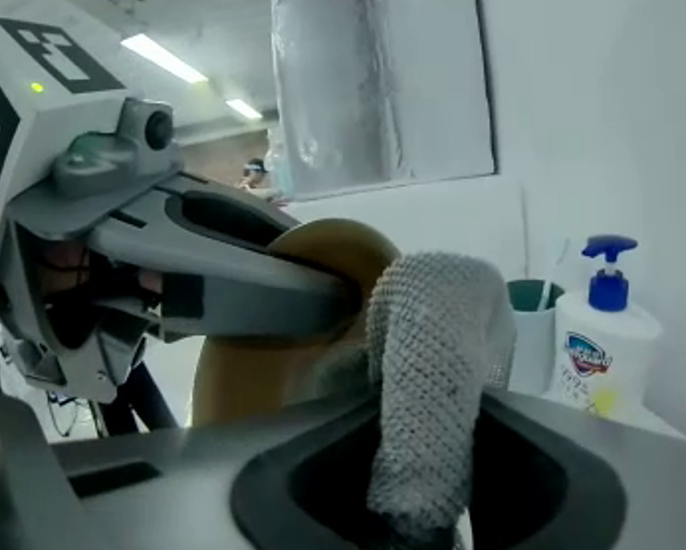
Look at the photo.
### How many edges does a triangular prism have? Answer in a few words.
Nine edges

### Between the spot located at column 314, row 257 and the grey knitted cloth located at column 433, row 384, what's closest to the camera? Return JSON.
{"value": "grey knitted cloth"}

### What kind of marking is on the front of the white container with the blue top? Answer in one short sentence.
It has a shield-shaped logo in blue and red.

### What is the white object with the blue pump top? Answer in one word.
Bottle

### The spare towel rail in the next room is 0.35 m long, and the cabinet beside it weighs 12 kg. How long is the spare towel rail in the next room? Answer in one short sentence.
The spare towel rail is 0.35 m long.

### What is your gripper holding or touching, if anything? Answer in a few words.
A grey textured cloth

